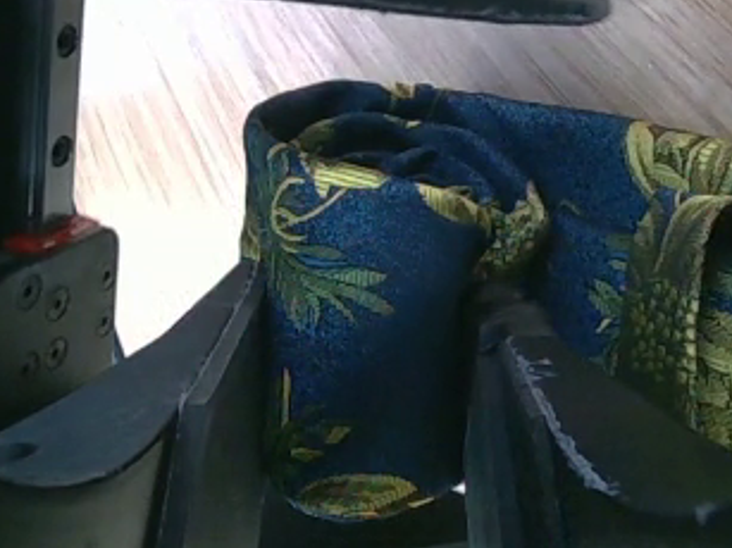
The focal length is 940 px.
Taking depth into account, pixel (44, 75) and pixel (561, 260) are four inches apart.
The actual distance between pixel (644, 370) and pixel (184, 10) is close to nine inches.
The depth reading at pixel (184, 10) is twelve inches.
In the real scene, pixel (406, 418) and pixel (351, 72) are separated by four inches, point to point.
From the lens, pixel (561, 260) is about five inches away.
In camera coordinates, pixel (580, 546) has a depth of three inches.
